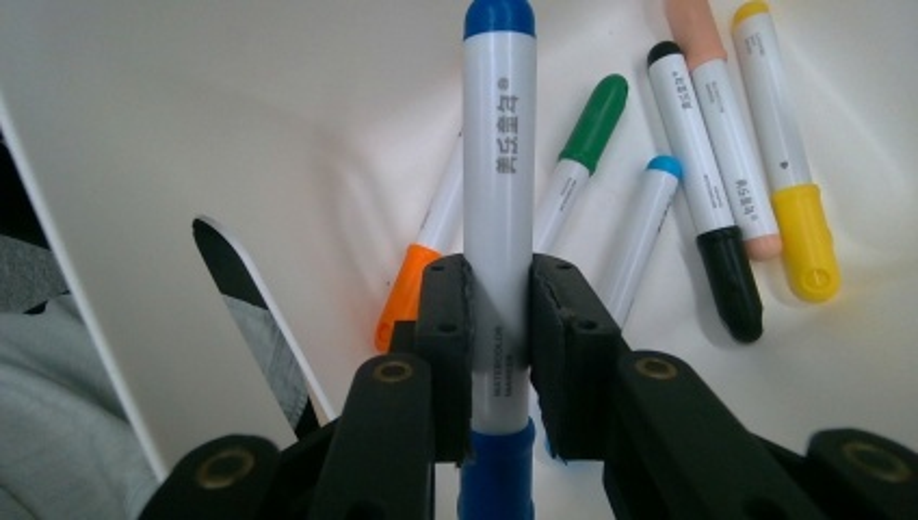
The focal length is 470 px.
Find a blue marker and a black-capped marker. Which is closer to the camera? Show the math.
Blue marker: at (499, 76), depth ≈ 9.4 cm
Black-capped marker: at (717, 241), depth ≈ 19.5 cm
Depths: 9.4 < 19.5
Answer: blue marker
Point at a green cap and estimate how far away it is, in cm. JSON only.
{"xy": [598, 122], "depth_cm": 20.8}
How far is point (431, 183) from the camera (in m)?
0.219
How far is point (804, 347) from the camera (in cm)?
20.1
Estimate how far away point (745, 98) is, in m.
0.215
